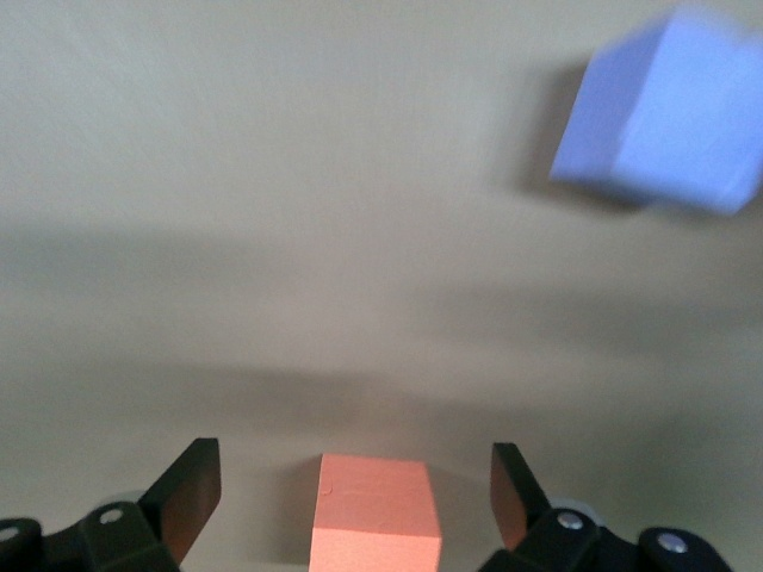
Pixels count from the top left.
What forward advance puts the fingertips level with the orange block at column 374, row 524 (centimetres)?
3.9 centimetres
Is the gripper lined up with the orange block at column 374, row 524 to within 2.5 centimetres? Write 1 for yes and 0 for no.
0
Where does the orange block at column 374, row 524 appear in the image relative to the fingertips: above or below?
below
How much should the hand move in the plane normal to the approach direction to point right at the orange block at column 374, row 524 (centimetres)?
right by 0.6 centimetres; down by 4.7 centimetres
